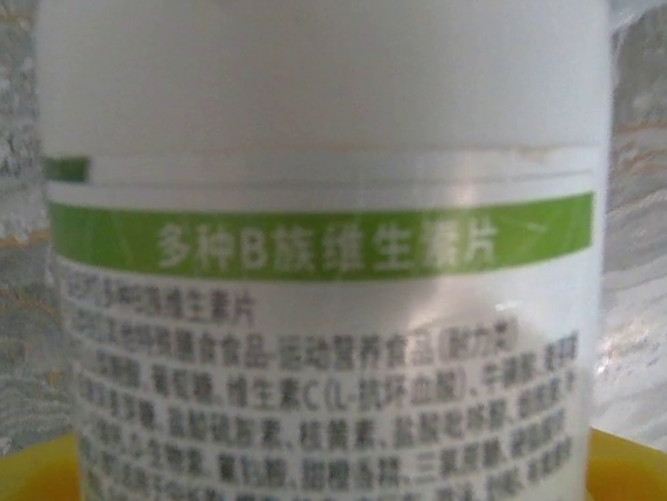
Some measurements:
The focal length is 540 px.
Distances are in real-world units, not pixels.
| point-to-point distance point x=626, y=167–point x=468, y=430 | 121 mm |
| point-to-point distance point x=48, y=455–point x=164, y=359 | 40 mm |
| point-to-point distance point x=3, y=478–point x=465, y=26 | 73 mm |
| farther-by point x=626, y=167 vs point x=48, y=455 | 67 mm |
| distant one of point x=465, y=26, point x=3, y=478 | point x=3, y=478 |
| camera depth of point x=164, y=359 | 46 mm |
